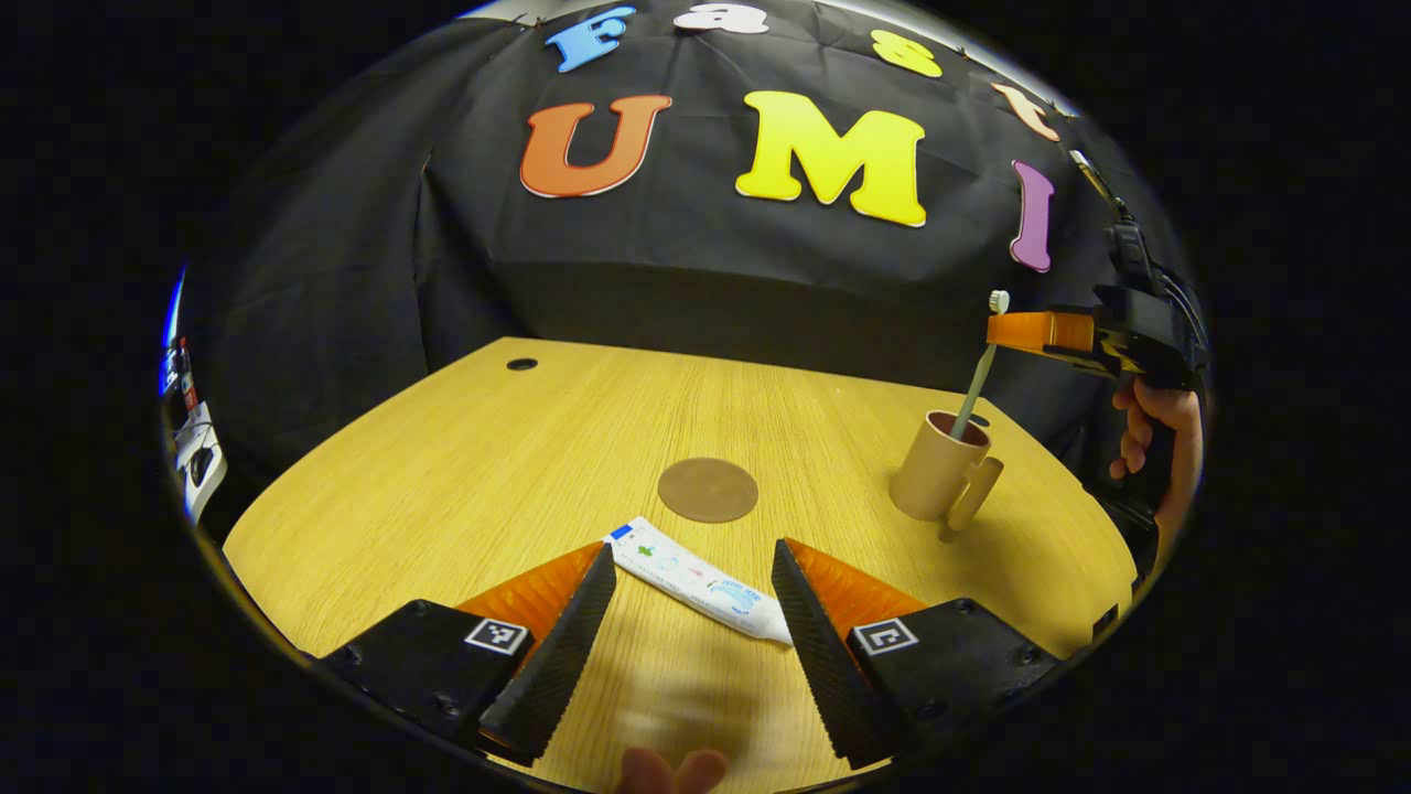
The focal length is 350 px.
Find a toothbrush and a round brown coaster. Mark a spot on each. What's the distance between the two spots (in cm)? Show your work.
Toothbrush: pixel (977, 381), depth ~ 23.8 cm
Round brown coaster: pixel (708, 489), depth ~ 31.2 cm
Difference across the image ~ 25.8 cm
Depth difference = 31.2 - 23.8 = 7.4 cm
Distance = sqrt(difference across the image**2 + depth difference**2) = sqrt(25.8**2 + 7.4**2) = 26.8 cm
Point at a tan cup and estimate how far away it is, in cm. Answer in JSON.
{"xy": [939, 480], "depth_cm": 25.8}
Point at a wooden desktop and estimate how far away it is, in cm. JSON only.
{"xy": [442, 495], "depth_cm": 25.2}
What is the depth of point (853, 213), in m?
0.49
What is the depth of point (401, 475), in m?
0.26
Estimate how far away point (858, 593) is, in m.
0.10
